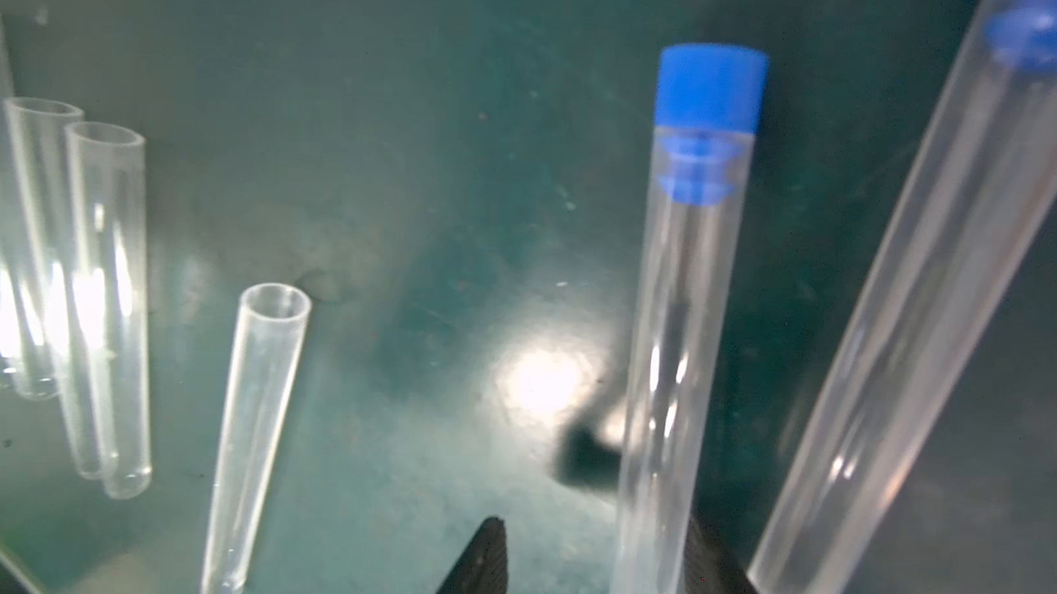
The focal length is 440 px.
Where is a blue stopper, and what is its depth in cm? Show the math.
Position in the image: (710, 92)
Opposite edges: (657, 83), (763, 91)
Size in pixels = sqrt((763 - 657)**2 + (91 - 83)**2) = 106 px
Real size ~ 1.7 cm
Depth = focal length * real size / size in pixels = 440 * 1.7 / 106 = 7.1 cm
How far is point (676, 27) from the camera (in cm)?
7.7
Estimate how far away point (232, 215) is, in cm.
13.4
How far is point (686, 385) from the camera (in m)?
0.09
